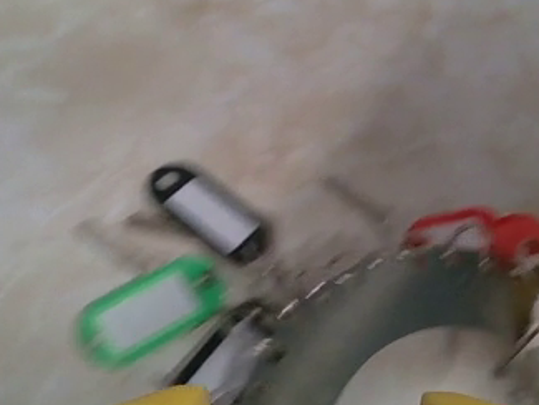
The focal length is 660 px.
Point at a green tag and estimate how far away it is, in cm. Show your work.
Pixel: (165, 302)
Edge pixels: (81, 346), (218, 278)
Size in the image = sqrt((218 - 81)**2 + (346 - 278)**2) = 153 px
Physical size ~ 4.7 cm
Distance from the camera = focal length * physical size / size in the image = 660 * 4.7 / 153 = 20.3 cm
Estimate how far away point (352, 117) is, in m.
0.282
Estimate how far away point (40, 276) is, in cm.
20.4
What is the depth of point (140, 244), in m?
0.220
